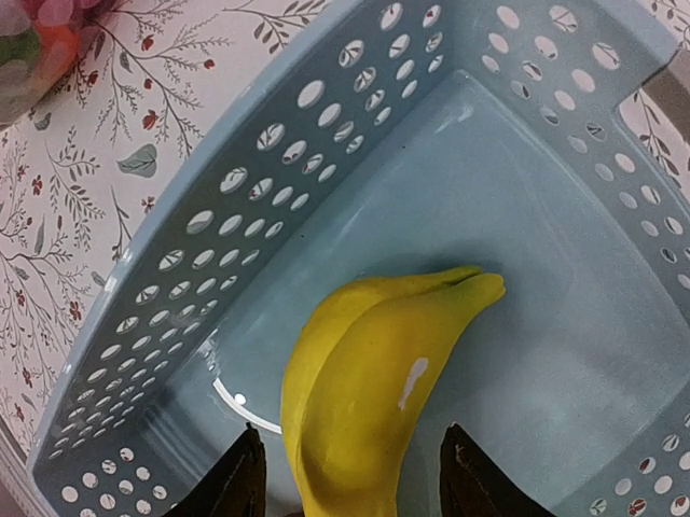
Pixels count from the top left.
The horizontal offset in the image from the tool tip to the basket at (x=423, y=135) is 3 cm right.
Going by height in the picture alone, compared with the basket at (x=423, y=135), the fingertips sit lower.
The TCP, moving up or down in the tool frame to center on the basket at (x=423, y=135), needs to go 7 cm up.
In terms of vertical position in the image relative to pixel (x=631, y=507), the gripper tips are further up.
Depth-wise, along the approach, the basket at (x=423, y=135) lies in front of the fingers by 9 cm.
